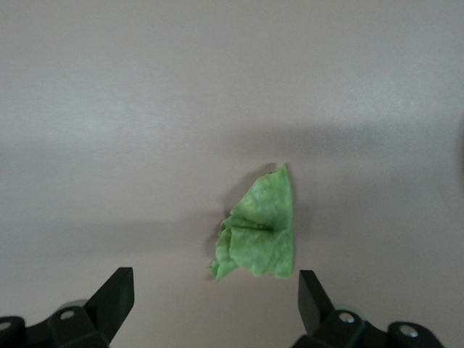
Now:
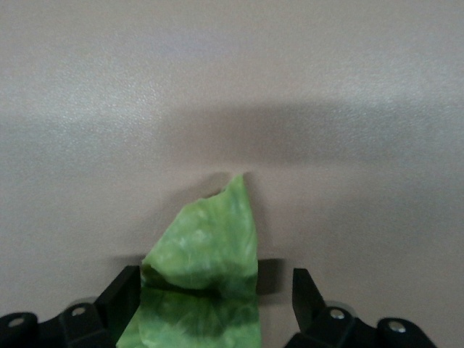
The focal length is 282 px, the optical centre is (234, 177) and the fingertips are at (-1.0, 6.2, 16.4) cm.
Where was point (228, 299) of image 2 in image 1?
[277, 229]
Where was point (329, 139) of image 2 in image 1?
[328, 145]
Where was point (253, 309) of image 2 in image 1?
[290, 235]
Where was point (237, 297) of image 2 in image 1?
[282, 228]
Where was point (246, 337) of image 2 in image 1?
[285, 251]
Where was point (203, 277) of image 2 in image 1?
[265, 216]
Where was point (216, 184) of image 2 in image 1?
[269, 169]
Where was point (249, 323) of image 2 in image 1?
[287, 243]
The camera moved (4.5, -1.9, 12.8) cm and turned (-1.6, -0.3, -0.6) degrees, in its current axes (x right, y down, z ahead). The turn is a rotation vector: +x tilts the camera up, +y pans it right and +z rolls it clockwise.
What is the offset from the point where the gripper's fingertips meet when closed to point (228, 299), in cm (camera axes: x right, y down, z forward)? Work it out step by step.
Match in image 1: (277, 229)
Lens distortion: small
Without the rotation = (277, 229) rotated by (1.6, 0.3, 0.6) degrees = (278, 221)
Shift in y = 221 − 299 = -78 px
Pixels from centre = 221 − 177 = 44 px
Depth = (focal length × move down − pixels from centre × move ahead) / shift = (282 × (-1.9) − 44 × 12.8) / (-78) = (-535.8 − 563.2) / (-78) = -1099 / (-78) = 14.1 cm
Right of the camera = (x − centre x) × depth / focal length = (228 − 234) × 14.1 / 282 = -0.3 cm
Down from the camera = (y − centre y) × depth / focal length = (299 − 177) × 14.1 / 282 = 6.1 cm
From the fingertips = (right, down, depth) − fingertips = (-0.3, 6.1, 14.1) − (-1.0, 6.2, 16.4) = (0.7, -0.1, -2.3) cm
Between the fingers? yes
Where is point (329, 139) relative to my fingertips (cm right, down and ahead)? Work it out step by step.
Match in image 1: (328, 145)
Lens distortion: small
Without the rotation = (328, 145) rotated by (1.6, 0.3, 0.6) degrees = (330, 138)
Shift in x = 330 − 329 = 1 px, too small to triangulate
Depth ≈ 14.6 cm
Right of the camera = (x − centre x) × depth / focal length = (329 − 234) × 14.6 / 282 = 4.9 cm
Down from the camera = (y − centre y) × depth / focal length = (139 − 177) × 14.6 / 282 = -2.0 cm
From the fingertips = (right, down, depth) − fingertips = (4.9, -2.0, 14.6) − (-1.0, 6.2, 16.4) = (5.9, -8.2, -1.8) cm
Between the fingers? no
